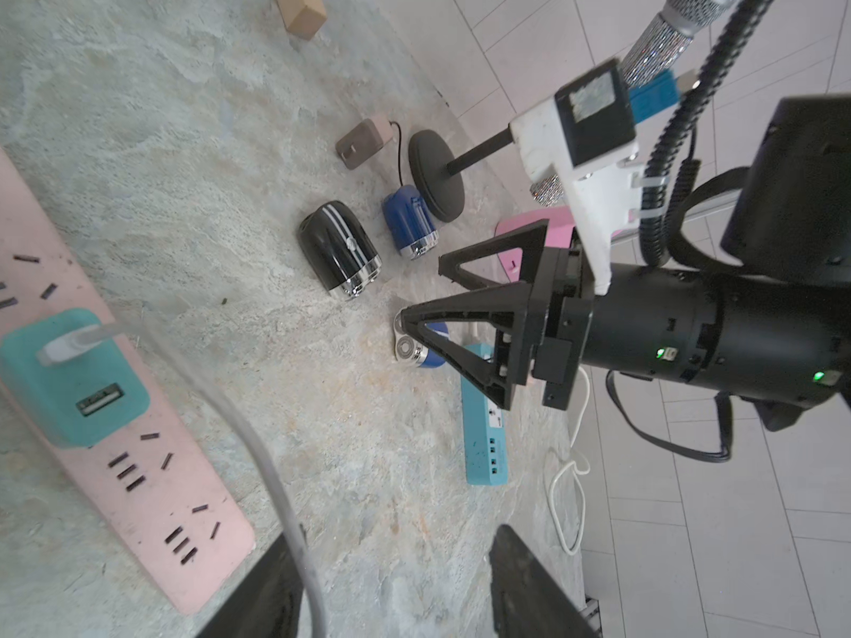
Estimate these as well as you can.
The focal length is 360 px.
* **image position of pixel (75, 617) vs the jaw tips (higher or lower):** lower
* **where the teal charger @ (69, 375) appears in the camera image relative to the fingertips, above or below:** above
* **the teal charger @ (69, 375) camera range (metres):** 0.118
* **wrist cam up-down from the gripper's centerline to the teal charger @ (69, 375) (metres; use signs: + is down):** -0.024
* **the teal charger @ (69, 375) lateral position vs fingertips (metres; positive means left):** +0.109
